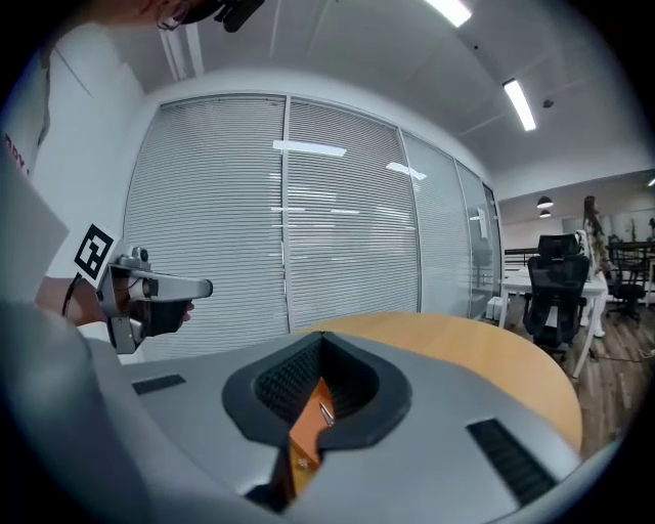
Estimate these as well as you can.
quick check: pixel (230, 241) or pixel (413, 137) closer to cam?
Answer:
Pixel (230, 241).
Of pixel (237, 233) and pixel (413, 193), which sits deeper in the scene?
Answer:
Pixel (413, 193).
Pixel (413, 137) from pixel (413, 229), distance? Roughly is fine.
Answer:
Around 1.11 metres.
What's the depth to pixel (244, 206)? Roughly is fine.
Answer:
Around 0.82 metres.
Can you tell if pixel (310, 316) is more than 0.68 metres away from the camera?
Answer:
Yes.
Tell me how far into the scene pixel (413, 229) sits, measured from the camera. Roughly is fine.
Answer:
Around 1.21 metres.
